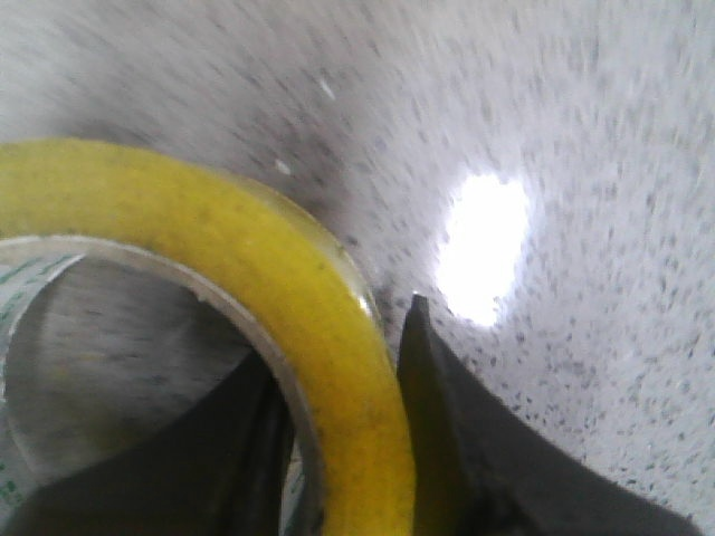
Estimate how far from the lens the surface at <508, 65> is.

Approximately 148 mm.

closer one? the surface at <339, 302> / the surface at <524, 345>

The surface at <339, 302>.

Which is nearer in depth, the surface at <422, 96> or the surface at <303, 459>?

The surface at <303, 459>.

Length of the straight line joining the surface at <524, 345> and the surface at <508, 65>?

Approximately 77 mm.

